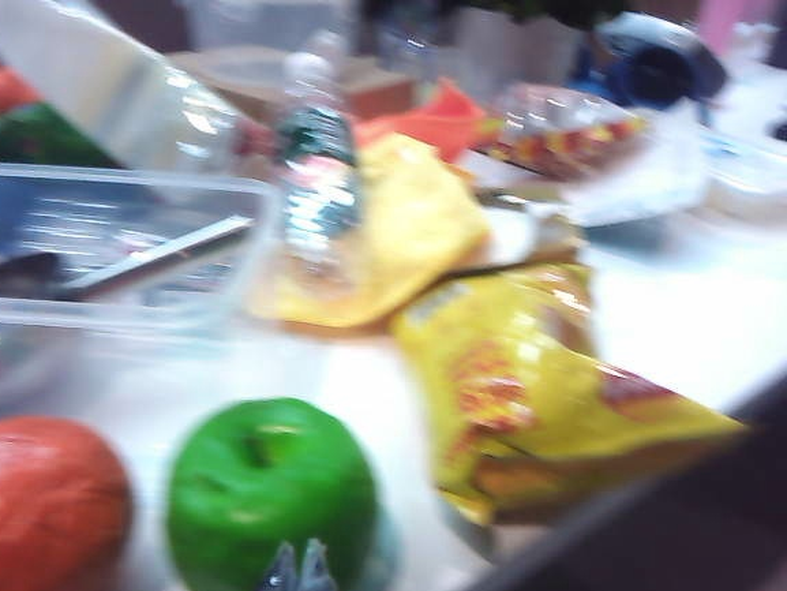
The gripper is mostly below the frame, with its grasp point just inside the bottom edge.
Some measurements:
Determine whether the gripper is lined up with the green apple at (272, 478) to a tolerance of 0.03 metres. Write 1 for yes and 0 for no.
0
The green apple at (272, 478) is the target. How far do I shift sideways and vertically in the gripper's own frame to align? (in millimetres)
To line the gripper up with the green apple at (272, 478) in its own frame, it should move 21 millimetres to the left and 61 millimetres down.
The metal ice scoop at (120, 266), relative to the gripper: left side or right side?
That's left.
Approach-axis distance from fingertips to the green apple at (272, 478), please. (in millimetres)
About 88 millimetres, forward only.
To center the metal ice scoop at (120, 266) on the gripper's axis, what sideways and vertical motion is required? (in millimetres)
Move the gripper 117 millimetres to the left and 47 millimetres down.
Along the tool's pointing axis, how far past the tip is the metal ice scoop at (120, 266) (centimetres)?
22.9 centimetres ahead.
